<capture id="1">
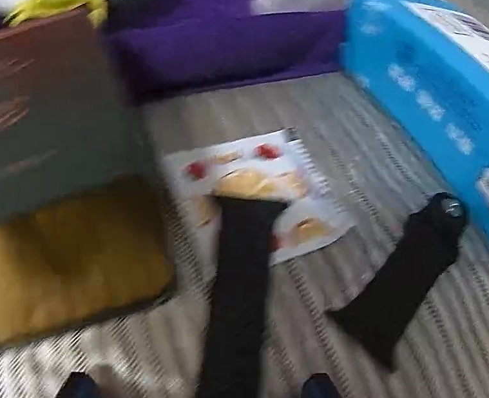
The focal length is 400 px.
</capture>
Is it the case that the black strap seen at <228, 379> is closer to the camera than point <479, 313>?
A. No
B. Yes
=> B
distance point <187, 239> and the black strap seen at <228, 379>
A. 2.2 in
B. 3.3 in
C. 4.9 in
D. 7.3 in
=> A
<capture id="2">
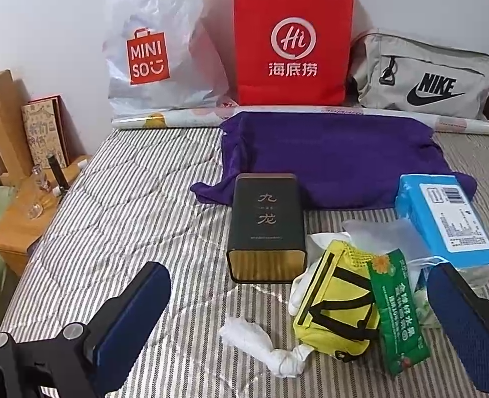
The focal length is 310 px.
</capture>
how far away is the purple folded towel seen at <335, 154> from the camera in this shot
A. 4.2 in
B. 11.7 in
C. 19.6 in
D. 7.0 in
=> C
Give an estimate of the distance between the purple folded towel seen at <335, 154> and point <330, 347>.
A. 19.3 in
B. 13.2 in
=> B
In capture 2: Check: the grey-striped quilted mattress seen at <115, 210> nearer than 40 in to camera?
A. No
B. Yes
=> B
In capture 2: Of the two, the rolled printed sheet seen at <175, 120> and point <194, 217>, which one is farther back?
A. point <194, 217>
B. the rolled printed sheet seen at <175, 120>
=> B
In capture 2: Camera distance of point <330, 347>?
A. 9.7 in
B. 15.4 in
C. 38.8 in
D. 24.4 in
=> A
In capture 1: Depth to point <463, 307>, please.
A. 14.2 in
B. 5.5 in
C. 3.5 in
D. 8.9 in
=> B
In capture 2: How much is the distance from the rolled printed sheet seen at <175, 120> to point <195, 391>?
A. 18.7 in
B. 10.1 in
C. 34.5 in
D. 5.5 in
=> A
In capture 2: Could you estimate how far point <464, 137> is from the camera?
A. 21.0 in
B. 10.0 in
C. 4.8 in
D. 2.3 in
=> A
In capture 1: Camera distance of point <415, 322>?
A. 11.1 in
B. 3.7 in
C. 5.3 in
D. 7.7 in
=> C
